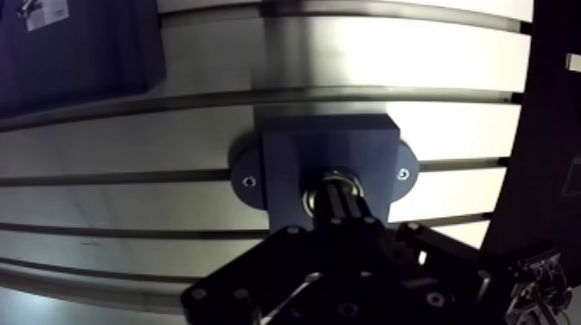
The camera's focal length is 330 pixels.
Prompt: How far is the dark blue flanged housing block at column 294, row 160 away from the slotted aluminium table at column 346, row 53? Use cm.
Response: 6.6cm.

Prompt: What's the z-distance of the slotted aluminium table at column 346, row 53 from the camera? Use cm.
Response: 17.4cm.

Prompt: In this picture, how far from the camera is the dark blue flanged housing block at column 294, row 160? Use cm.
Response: 17.7cm.

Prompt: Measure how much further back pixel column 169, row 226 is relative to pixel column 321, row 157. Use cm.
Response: 5.4cm.

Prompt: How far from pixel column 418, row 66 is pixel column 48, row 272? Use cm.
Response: 37.1cm.

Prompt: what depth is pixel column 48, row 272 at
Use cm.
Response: 26.8cm.

